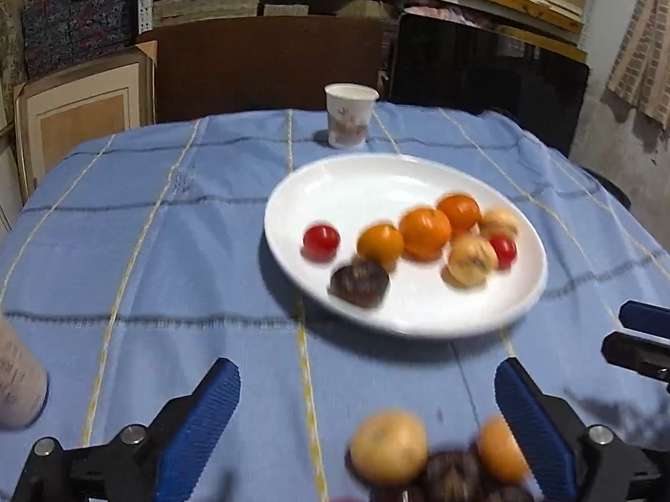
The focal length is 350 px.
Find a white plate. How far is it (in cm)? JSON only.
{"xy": [357, 191], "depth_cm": 37.1}
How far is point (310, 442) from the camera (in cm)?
18.9
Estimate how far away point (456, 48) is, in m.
1.09
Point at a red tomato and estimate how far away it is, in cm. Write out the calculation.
Location: (322, 240)
Edges: (314, 261), (326, 224)
Span in pixels = sqrt((326 - 314)^2 + (261 - 224)^2) = 39 px
True span ≈ 3.1 cm
Depth = focal length * true span / span in pixels = 350 * 3.1 / 39 = 27.8 cm
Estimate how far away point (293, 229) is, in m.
0.30
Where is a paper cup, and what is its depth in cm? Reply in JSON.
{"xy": [350, 103], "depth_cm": 42.3}
